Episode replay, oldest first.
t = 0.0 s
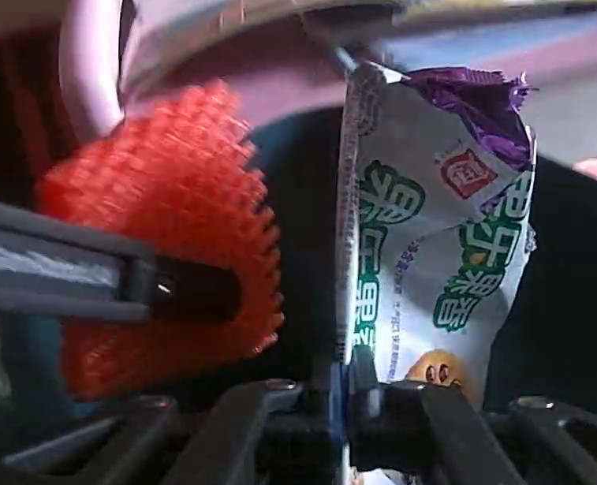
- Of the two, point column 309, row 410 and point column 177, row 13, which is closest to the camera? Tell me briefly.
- Point column 309, row 410 is closest.
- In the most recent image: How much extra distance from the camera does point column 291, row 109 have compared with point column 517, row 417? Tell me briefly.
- Point column 291, row 109 is 23.4cm farther back.
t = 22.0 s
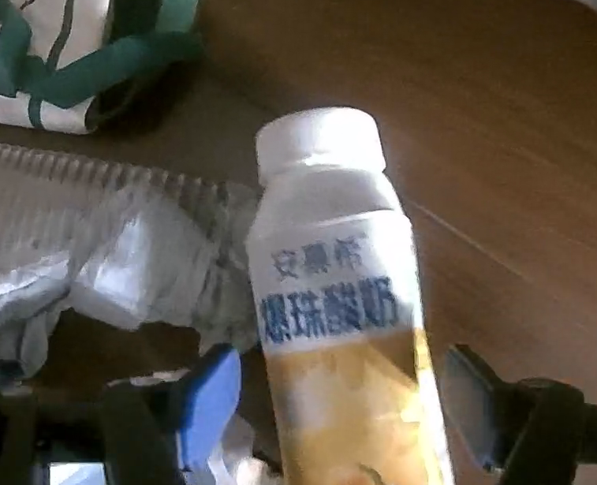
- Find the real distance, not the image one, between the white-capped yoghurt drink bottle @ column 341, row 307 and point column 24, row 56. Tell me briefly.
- Somewhere around 18.1cm.
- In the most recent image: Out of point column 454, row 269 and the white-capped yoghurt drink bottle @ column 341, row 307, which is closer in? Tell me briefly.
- Looks like the white-capped yoghurt drink bottle @ column 341, row 307.
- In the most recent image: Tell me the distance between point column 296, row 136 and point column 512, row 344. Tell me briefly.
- They're about 10.4cm apart.
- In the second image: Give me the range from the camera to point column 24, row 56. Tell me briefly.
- Close to 23.0cm.
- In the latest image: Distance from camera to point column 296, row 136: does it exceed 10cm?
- yes
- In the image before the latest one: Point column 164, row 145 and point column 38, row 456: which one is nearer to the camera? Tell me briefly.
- Point column 38, row 456 is closest.
